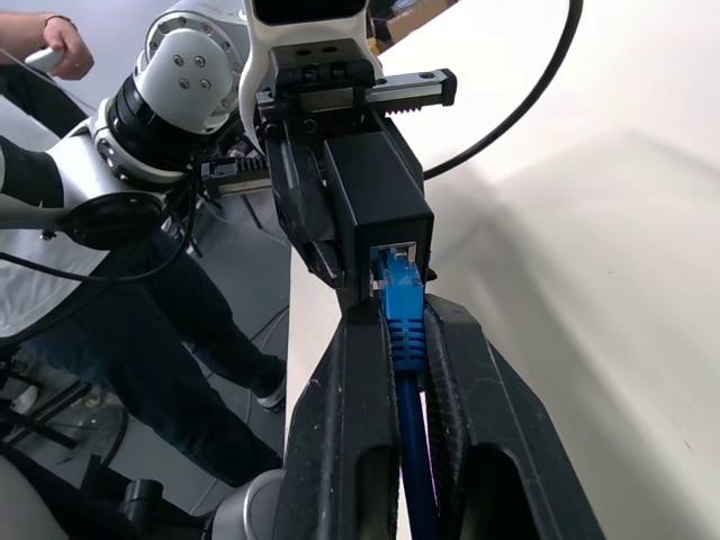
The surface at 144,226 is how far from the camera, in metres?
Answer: approx. 0.298 metres
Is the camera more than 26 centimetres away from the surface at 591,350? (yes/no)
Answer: no
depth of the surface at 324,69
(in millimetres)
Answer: approx. 147 millimetres
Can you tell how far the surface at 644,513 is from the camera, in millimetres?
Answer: approx. 139 millimetres
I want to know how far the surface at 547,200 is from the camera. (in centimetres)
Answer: approx. 25.0 centimetres
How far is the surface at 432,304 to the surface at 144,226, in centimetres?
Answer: approx. 26.5 centimetres
